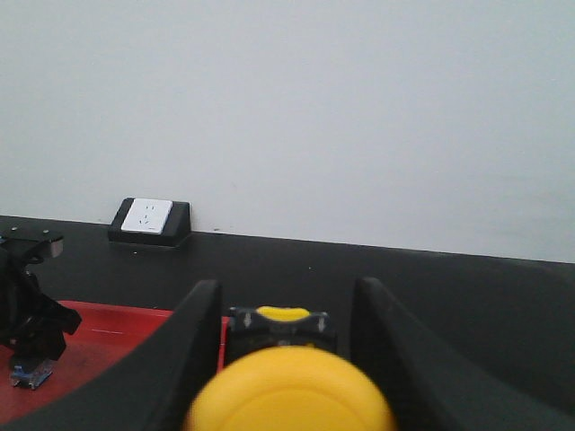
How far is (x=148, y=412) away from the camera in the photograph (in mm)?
62

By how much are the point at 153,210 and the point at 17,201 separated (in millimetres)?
361

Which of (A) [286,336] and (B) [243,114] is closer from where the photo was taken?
(A) [286,336]

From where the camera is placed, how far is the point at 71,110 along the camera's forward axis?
93.9 centimetres

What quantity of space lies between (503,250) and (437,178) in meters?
0.202

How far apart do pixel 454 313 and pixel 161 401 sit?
0.703 m

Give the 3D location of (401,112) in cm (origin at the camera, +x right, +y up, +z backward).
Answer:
(20.9, 16.9, -83.0)

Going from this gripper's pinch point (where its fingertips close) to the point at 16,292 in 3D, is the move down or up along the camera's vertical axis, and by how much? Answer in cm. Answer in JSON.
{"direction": "down", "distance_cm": 5.8}

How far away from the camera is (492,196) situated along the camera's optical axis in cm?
86.2

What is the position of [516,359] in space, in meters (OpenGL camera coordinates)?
(0.301, -0.207, -0.595)

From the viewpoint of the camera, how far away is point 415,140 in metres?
0.845

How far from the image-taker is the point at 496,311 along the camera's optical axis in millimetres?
706

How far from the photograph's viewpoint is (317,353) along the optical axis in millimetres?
81

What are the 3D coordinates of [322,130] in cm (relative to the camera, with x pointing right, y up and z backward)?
(6.6, 14.2, -86.6)

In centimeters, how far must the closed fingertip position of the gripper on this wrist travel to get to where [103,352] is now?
55.1

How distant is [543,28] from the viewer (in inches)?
29.19

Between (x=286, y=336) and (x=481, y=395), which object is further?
(x=286, y=336)

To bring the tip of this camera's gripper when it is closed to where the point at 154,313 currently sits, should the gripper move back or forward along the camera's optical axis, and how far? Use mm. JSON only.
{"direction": "forward", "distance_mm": 501}

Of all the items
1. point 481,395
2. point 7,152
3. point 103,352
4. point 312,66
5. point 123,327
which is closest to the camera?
point 481,395

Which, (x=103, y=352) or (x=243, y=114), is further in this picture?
(x=243, y=114)

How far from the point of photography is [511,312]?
70.4 cm

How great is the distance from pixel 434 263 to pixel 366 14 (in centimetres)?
47.4

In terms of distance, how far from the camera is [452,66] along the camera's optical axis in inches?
30.92

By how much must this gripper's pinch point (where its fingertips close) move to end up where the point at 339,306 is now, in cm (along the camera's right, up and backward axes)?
(8.0, -13.5, -58.8)

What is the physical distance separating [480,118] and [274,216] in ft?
1.450

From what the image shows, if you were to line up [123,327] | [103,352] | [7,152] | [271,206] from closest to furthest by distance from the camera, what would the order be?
[103,352]
[123,327]
[271,206]
[7,152]

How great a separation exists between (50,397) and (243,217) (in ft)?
1.716
